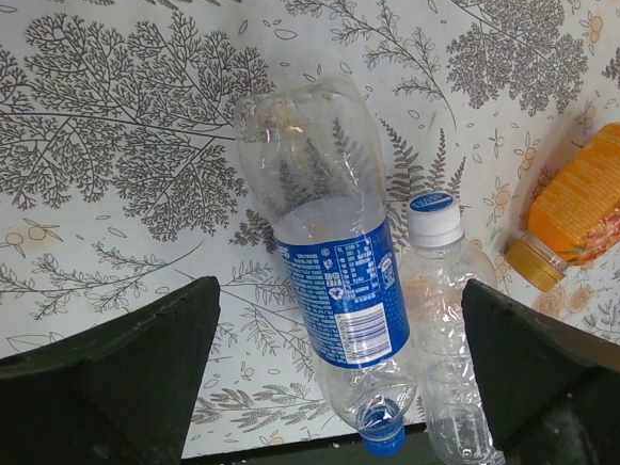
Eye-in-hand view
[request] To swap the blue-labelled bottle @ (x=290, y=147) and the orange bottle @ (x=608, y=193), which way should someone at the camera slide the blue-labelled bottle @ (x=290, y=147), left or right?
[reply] right
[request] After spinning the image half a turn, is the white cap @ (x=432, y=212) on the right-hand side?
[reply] no
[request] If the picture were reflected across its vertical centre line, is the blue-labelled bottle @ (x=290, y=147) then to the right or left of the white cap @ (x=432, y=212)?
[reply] right
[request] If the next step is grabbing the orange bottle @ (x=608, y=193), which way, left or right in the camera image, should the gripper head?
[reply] right
